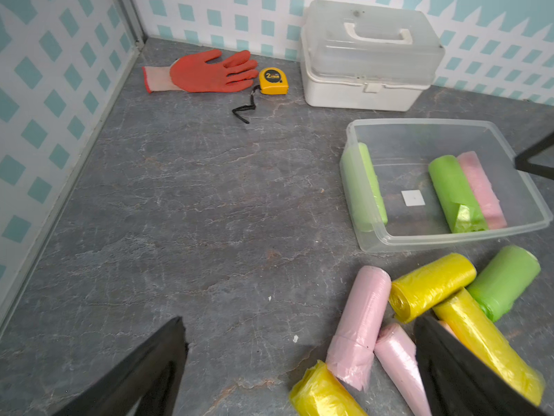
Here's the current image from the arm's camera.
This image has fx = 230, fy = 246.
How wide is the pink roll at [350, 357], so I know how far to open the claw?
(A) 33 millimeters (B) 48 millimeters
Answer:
(B)
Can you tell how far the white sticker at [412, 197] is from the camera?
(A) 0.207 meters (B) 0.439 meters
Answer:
(B)
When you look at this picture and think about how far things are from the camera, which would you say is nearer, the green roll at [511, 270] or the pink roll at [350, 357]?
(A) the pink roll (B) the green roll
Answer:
(A)
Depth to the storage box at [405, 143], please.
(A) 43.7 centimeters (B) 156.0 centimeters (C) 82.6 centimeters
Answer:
(A)
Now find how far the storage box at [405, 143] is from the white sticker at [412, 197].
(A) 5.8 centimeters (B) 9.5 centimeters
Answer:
(B)
